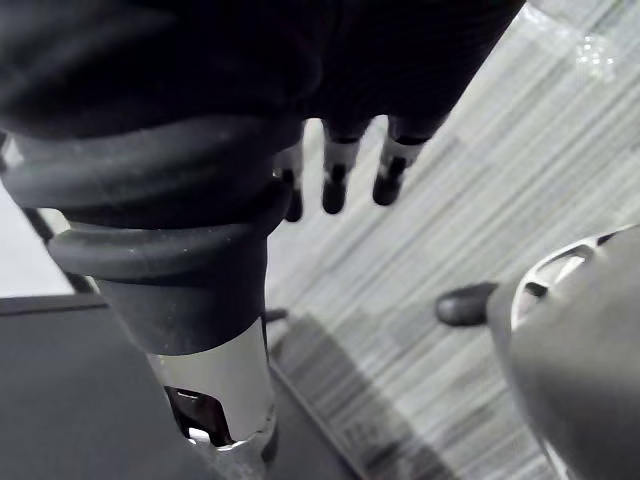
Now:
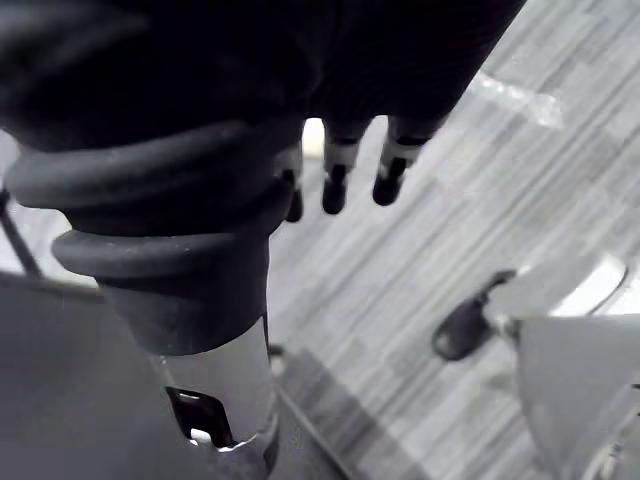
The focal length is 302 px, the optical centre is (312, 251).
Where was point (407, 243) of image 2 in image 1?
[418, 211]
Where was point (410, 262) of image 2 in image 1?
[420, 232]
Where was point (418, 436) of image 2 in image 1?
[414, 397]
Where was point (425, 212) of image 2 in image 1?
[441, 177]
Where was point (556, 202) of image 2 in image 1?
[589, 171]
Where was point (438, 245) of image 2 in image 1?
[452, 214]
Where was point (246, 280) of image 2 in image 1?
on the gripper
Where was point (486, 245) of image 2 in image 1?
[504, 217]
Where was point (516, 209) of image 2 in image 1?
[543, 177]
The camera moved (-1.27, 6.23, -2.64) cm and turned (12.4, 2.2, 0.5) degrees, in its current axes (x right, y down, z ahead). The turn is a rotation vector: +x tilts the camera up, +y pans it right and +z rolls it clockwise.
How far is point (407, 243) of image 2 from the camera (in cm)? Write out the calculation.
Same point in image 1: (418, 211)
Lens distortion: small
Without the rotation = (418, 211) rotated by (-12.4, -2.2, -0.5) degrees = (405, 276)
Parallax in y = 276 - 243 = 33 px
Pixels from centre = 276 - 251 = 25 px
Depth = (focal length * move down - pixels from centre * move ahead) / parallax = (302 * 6.23 - 25 * (-2.64)) / 33 = (1881.46 - (-66)) / 33 = 1947.46 / 33 = 59.0 cm
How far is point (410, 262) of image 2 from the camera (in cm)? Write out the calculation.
Same point in image 1: (420, 232)
Lens distortion: small
Without the rotation = (420, 232) rotated by (-12.4, -2.2, -0.5) degrees = (408, 297)
Parallax in y = 297 - 262 = 35 px
Pixels from centre = 297 - 251 = 46 px
Depth = (focal length * move down - pixels from centre * move ahead) / parallax = (302 * 6.23 - 46 * (-2.64)) / 35 = (1881.46 - (-121.44)) / 35 = 2002.9 / 35 = 57.2 cm
